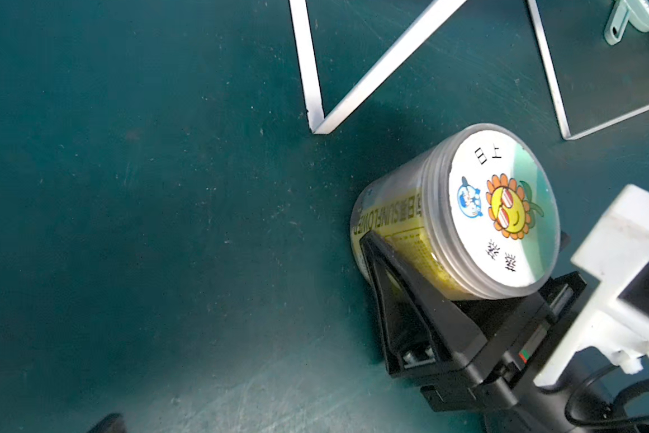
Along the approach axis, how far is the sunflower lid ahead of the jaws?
0.093 m
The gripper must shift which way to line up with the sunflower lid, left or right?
right
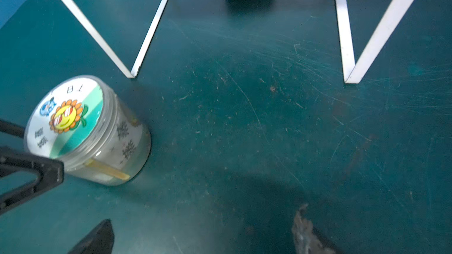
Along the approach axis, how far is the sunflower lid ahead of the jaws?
0.106 m
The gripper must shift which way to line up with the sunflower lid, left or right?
left
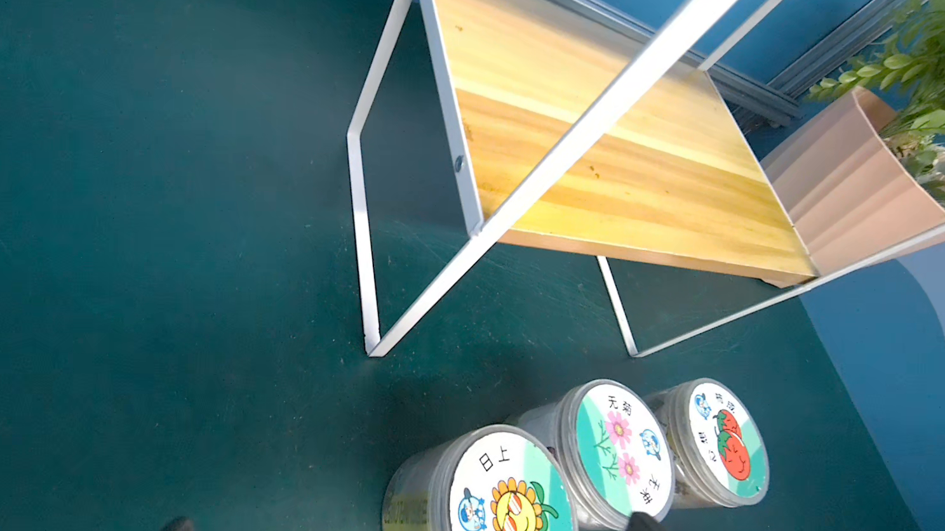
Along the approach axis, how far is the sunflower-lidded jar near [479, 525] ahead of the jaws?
0.069 m
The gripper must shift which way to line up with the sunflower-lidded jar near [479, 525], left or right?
right
